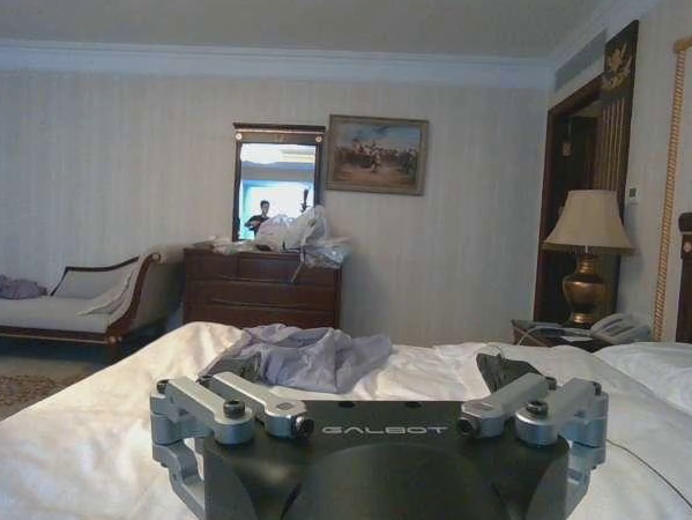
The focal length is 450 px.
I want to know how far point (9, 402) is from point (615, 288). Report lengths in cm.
337.1
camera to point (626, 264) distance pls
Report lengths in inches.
94.4
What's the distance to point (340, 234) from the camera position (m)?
3.722
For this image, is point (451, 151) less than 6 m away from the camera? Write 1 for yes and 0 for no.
1
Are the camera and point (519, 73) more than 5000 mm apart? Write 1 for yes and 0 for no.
0
